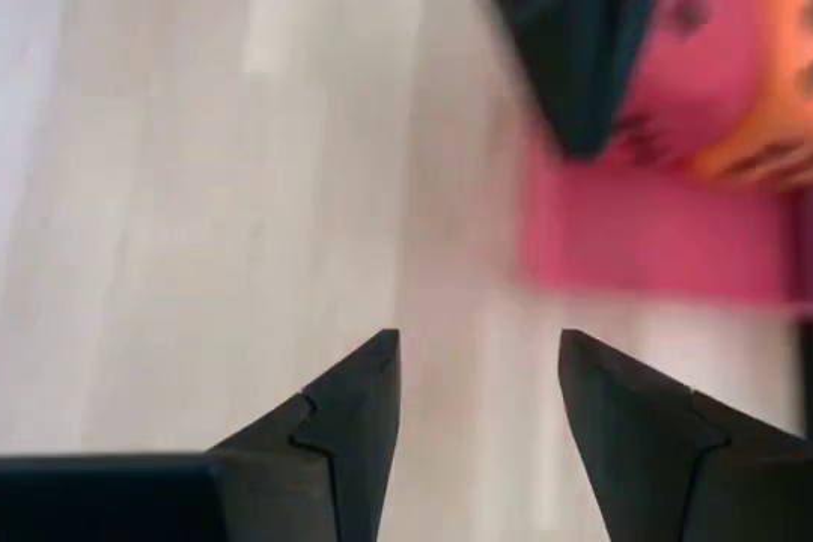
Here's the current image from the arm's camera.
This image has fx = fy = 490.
Query: If only the orange die at x=812, y=83 can be moved, which way, right or left, should it go in the camera image to line up with the gripper?
1. left
2. right
Result: 1
Query: Which way should I push the pink die at x=684, y=54 to get it closer to the orange die at x=812, y=83: left or right, from the camera's view?
1. left
2. right
Result: 2
Query: Which side of the frame should the arm head for if it wants to avoid the pink die at x=684, y=54: right or left?
1. right
2. left
Result: 2
